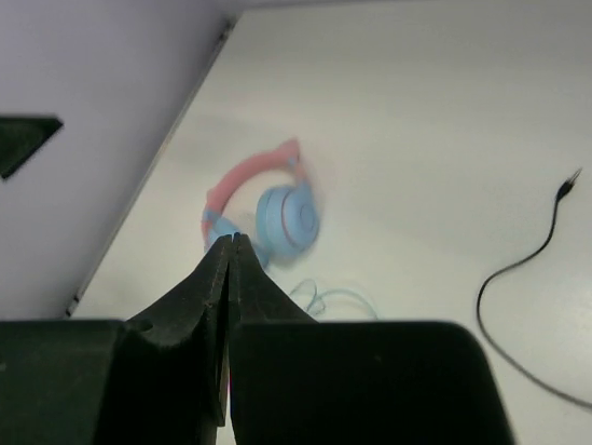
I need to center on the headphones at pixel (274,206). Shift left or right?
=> right
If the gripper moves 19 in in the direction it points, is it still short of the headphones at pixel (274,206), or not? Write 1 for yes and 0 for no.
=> 0
